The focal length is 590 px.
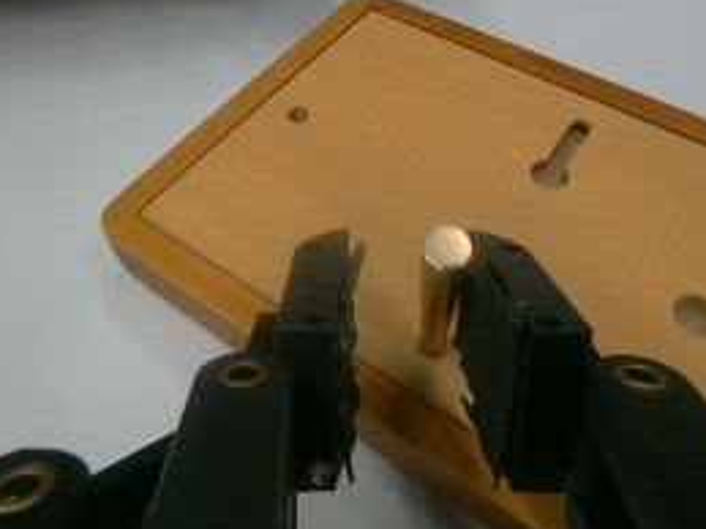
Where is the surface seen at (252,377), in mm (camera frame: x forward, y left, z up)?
(71, 12, -13)

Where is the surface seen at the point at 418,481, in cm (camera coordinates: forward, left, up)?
(12.8, -1.4, -4.7)

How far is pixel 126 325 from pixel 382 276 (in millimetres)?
68

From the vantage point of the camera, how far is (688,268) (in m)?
0.135

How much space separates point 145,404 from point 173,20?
151 mm

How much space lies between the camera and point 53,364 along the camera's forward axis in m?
0.144

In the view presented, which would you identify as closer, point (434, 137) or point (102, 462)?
point (102, 462)

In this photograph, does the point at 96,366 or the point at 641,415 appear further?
the point at 96,366

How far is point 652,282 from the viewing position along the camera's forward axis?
0.133m

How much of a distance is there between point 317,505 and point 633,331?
0.077 m

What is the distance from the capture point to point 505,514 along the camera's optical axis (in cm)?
10.5

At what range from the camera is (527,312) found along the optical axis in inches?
2.93

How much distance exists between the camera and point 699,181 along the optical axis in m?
0.149

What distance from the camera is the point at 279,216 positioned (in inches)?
5.69

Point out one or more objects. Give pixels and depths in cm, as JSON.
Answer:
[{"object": "small brass peg", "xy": [440, 287], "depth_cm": 9.2}]

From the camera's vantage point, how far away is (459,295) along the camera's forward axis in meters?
0.096

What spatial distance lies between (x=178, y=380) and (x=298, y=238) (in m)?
0.045

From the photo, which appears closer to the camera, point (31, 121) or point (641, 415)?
point (641, 415)
